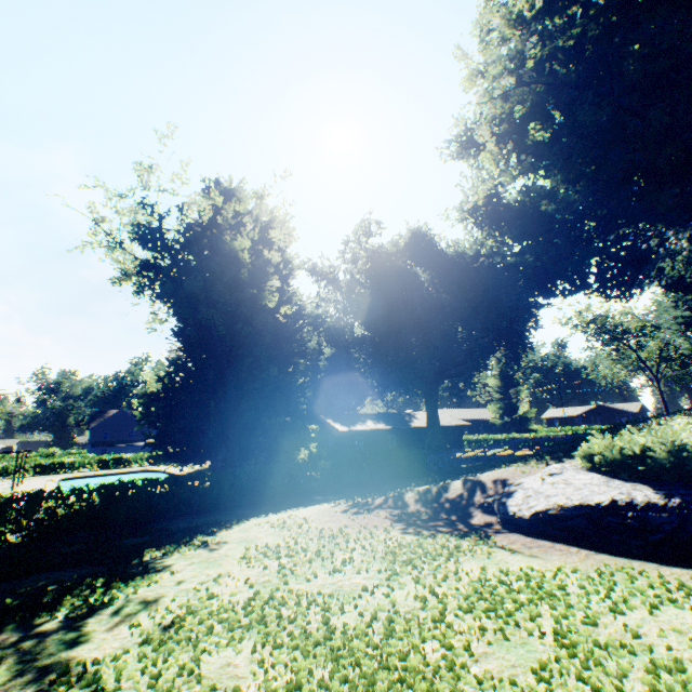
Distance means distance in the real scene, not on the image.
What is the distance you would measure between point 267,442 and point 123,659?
747 inches

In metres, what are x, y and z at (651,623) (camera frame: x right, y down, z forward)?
(3.83, 3.48, 4.34)

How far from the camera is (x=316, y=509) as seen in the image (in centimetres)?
1196

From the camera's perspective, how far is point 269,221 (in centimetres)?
3216

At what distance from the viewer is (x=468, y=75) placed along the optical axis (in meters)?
20.3

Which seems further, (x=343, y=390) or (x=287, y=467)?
(x=343, y=390)

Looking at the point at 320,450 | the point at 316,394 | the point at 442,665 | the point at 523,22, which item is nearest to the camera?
the point at 442,665

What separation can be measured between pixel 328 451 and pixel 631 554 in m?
29.5

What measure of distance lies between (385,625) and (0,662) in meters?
4.69

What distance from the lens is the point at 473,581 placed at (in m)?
5.65

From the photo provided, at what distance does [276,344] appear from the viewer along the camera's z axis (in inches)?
1100

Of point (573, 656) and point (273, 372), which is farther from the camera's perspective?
point (273, 372)

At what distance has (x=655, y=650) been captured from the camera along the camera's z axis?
151 inches

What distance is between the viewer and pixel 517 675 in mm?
3574

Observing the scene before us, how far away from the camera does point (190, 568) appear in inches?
276

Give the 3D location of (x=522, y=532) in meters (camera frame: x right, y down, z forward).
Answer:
(4.18, 4.41, 8.18)

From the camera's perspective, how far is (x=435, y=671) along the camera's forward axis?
3658mm

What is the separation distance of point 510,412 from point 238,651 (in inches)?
2762

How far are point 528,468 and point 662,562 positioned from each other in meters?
5.13

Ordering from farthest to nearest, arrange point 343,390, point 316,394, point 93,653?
1. point 316,394
2. point 343,390
3. point 93,653

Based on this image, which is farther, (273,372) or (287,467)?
(273,372)

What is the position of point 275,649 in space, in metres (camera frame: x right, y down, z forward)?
(-0.86, 3.69, 4.21)

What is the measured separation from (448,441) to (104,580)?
51.9m
